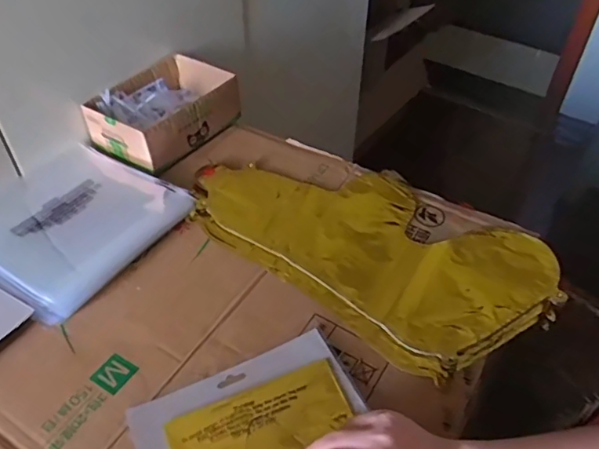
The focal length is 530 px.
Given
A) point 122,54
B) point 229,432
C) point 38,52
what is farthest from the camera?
point 122,54

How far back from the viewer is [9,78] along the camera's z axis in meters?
0.747

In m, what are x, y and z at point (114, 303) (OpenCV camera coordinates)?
(-0.198, 0.084, 0.565)

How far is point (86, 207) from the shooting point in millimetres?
654

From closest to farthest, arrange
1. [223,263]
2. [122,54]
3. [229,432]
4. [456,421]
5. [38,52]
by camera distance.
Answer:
[229,432]
[456,421]
[223,263]
[38,52]
[122,54]

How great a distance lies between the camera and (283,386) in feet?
1.584

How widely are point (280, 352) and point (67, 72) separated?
0.567 metres

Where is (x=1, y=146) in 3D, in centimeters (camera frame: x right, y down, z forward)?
(-36.8, -9.6, 65.3)

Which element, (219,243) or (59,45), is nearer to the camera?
(219,243)

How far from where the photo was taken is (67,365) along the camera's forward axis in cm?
51.2

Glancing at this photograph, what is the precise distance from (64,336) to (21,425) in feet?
0.304

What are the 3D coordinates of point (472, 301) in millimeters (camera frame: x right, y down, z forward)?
(192, 86, 588)

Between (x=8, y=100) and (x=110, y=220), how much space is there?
0.895 ft

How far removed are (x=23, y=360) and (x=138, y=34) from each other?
0.557 meters

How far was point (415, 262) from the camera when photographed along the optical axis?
0.621 meters

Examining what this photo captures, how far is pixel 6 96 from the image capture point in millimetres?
748

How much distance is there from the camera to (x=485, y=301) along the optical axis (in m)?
0.590

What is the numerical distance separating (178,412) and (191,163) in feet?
1.233

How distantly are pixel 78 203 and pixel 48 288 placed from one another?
13.3cm

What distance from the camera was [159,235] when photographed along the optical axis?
0.638m

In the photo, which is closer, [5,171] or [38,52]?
[5,171]

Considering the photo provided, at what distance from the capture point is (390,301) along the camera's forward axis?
0.581m

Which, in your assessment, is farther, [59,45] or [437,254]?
[59,45]
